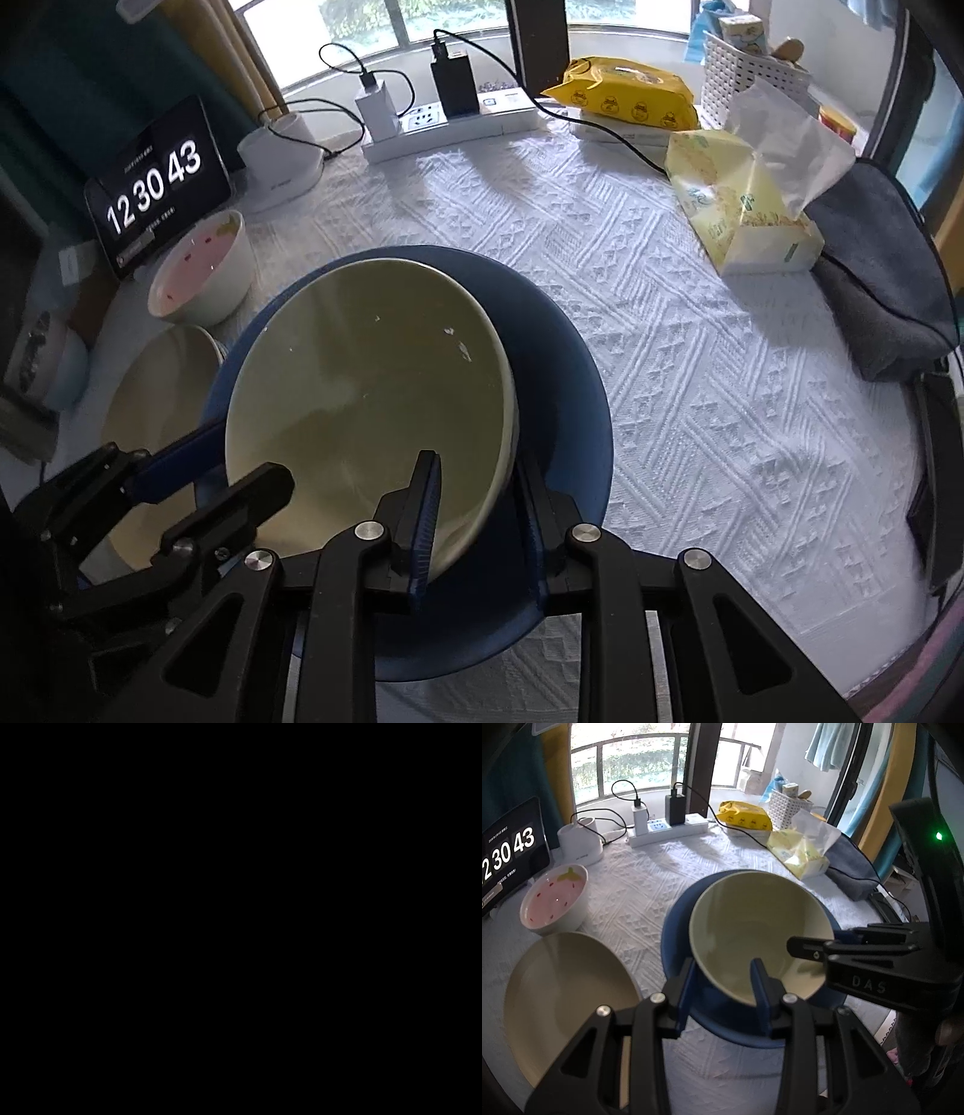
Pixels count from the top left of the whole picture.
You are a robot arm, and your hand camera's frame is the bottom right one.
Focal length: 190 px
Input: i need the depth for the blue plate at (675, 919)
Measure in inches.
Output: 5.6 inches
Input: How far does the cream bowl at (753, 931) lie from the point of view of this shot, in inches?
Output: 7.3 inches
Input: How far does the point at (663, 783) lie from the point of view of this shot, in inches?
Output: 57.6 inches
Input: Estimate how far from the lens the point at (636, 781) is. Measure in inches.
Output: 51.6 inches
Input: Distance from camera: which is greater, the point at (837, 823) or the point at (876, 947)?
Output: the point at (837, 823)
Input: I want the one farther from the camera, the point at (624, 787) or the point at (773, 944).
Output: the point at (624, 787)
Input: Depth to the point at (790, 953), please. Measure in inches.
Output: 6.1 inches
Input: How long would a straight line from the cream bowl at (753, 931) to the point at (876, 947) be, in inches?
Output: 4.8 inches
